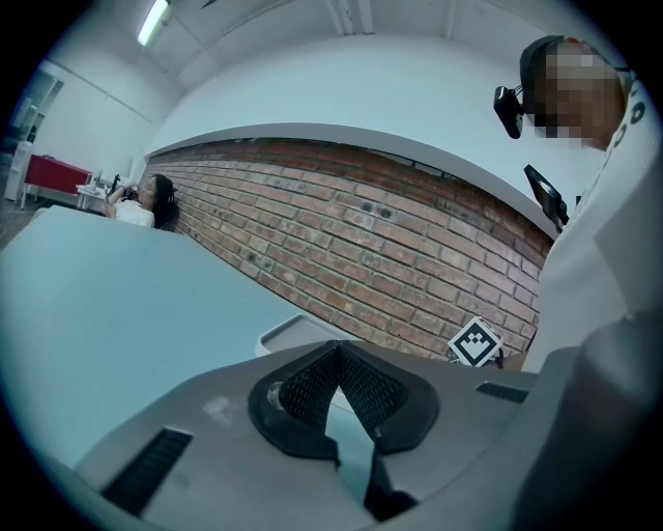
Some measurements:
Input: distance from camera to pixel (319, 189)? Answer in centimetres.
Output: Roughly 60.1 centimetres
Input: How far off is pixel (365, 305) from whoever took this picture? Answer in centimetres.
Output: Roughly 53.2 centimetres
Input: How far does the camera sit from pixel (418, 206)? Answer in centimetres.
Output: Roughly 51.1 centimetres
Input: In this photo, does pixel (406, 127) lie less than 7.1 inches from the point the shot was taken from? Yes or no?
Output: No
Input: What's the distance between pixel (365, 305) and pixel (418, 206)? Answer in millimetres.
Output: Roughly 405 millimetres
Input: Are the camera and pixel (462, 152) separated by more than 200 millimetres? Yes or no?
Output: Yes
